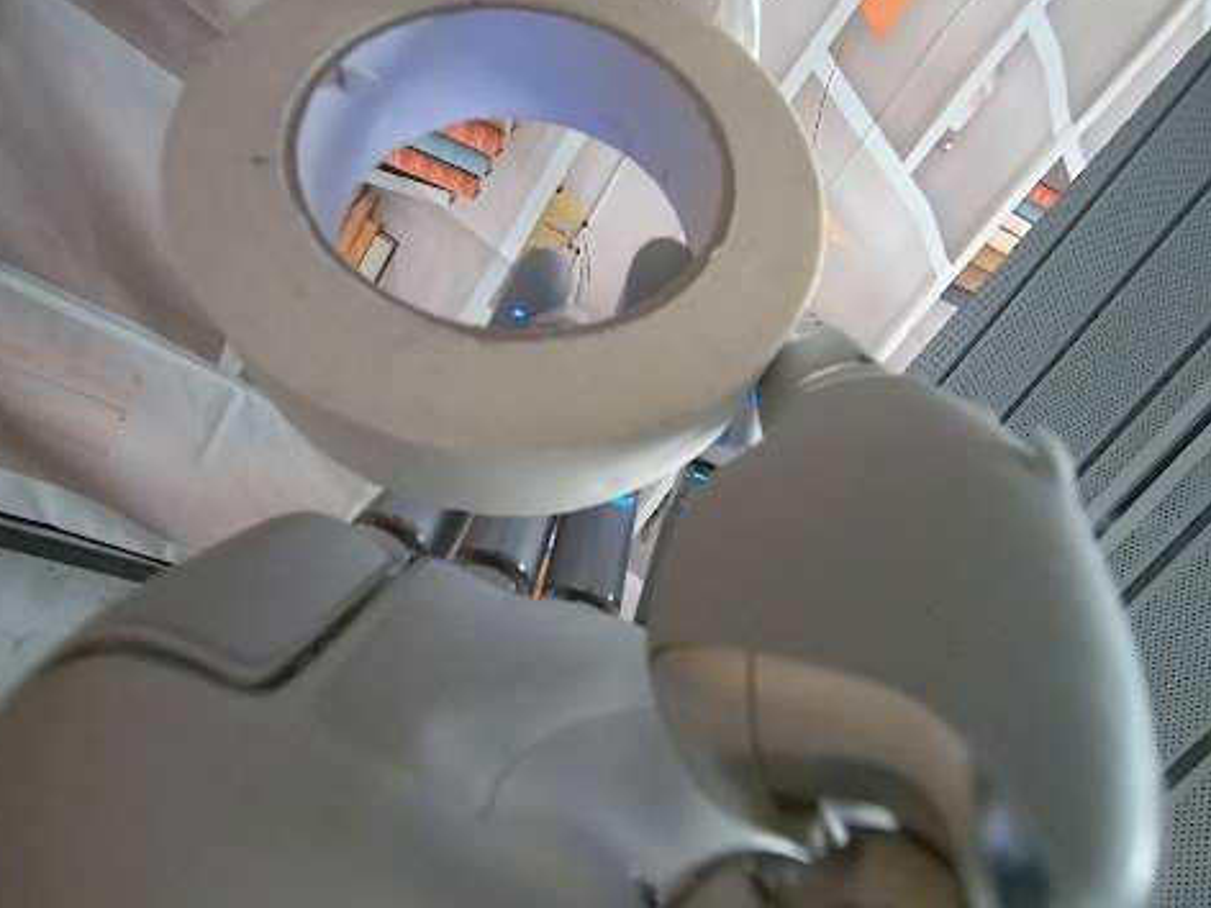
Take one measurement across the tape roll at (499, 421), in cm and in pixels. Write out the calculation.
Actual size ≈ 10.3 cm
Edge pixels: (175, 248), (819, 248)
Size in pixels = 819 − 175 = 644 px
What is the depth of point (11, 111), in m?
0.39
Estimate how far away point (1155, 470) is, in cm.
106.0
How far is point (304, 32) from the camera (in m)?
0.10
